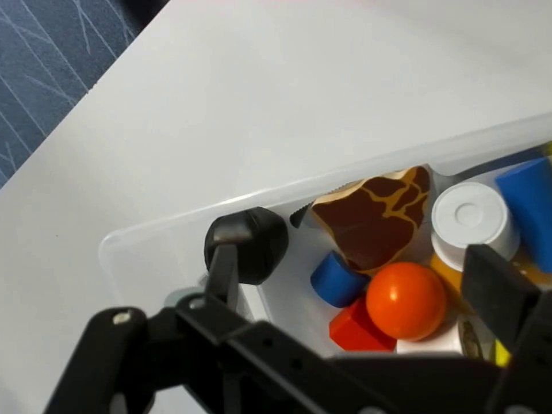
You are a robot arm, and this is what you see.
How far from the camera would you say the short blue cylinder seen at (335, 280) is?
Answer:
11.9 inches
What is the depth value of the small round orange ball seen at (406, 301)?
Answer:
10.3 inches
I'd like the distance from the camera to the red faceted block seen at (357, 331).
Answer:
11.5 inches
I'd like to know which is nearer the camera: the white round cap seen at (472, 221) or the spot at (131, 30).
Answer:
the white round cap seen at (472, 221)
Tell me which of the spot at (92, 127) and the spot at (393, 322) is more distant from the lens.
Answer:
the spot at (92, 127)
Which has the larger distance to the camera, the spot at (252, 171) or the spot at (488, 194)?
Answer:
the spot at (252, 171)
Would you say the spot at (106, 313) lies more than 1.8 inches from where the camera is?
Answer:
yes
